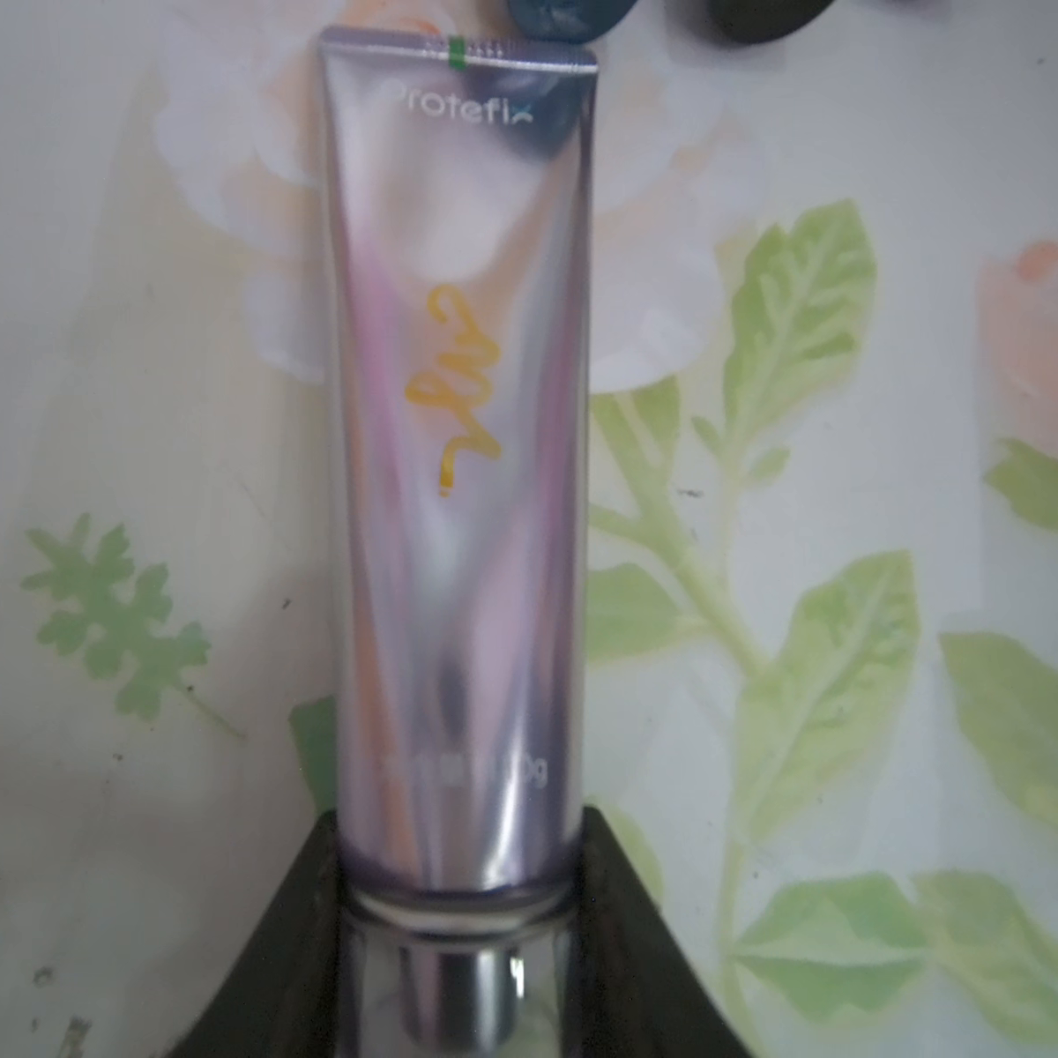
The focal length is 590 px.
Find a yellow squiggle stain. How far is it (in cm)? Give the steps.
Pixel: (474, 354)
Edge pixels: (405, 390), (493, 389)
Span in pixels = √((493 - 405)² + (390 - 389)²) = 88 px
True span ≈ 1.3 cm
Distance = focal length × true span / span in pixels = 590 × 1.3 / 88 = 8.7 cm
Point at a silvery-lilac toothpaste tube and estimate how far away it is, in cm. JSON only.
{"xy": [457, 122], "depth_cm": 9.9}
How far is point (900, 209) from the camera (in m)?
0.12
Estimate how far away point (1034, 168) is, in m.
0.12
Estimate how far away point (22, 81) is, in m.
0.11
